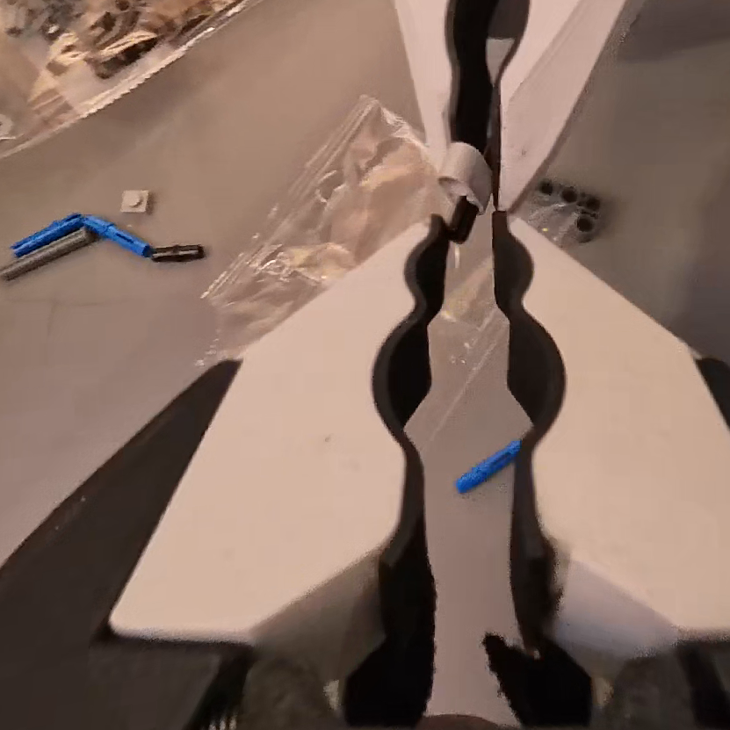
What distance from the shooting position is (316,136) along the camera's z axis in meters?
0.25

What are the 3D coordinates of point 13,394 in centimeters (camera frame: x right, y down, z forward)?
(-10.7, 0.6, 24.6)

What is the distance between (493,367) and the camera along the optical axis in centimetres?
22.4

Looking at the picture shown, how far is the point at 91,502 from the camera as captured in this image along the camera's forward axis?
8.2 centimetres

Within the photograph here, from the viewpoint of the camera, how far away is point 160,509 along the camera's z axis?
0.08 m

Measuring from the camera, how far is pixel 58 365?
9.70 inches

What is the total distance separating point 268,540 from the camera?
0.07 metres

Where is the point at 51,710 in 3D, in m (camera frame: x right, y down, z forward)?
(-0.024, 0.027, 0.065)

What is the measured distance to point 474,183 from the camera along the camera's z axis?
0.14 meters

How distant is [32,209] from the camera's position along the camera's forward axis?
0.26m

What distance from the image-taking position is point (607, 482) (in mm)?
75
